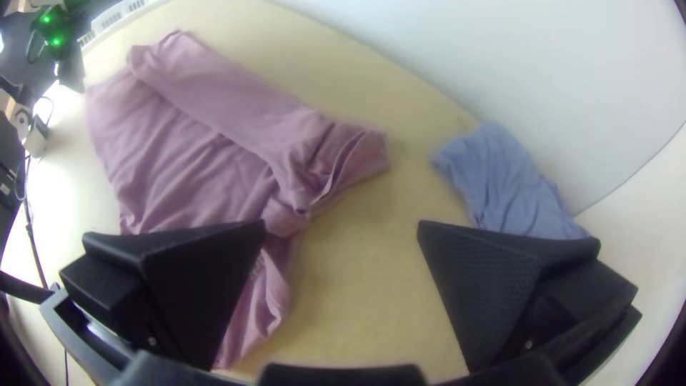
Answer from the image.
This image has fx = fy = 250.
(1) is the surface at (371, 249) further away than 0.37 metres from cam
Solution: No.
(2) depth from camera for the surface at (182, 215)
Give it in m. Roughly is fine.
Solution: 0.24 metres.
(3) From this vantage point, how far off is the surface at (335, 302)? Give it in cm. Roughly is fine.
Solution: 23 centimetres.
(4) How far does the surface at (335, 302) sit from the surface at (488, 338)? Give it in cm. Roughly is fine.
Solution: 21 centimetres.
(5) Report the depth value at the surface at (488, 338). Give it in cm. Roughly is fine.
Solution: 5 centimetres.
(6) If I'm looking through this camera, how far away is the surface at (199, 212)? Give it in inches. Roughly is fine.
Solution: 10 inches.
